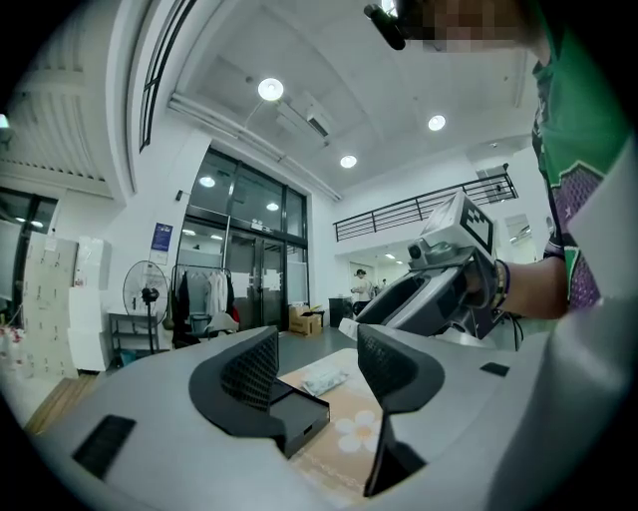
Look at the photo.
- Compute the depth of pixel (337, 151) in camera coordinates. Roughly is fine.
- 467 centimetres
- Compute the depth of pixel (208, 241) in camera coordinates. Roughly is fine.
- 276 centimetres
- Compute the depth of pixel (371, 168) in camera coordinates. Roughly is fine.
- 535 centimetres
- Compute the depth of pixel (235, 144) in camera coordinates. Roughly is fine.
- 314 centimetres
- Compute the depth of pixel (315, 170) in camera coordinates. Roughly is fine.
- 547 centimetres
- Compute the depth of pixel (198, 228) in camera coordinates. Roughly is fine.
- 262 centimetres
